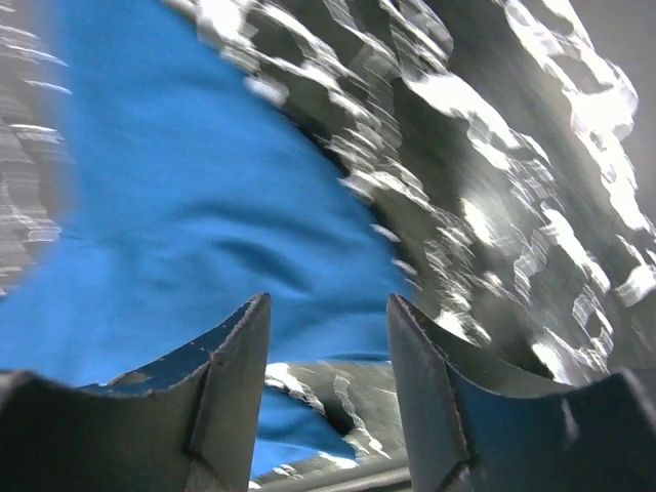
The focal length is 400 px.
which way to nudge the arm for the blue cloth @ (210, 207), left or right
left
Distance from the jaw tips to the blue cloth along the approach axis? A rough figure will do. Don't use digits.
one hundred six millimetres
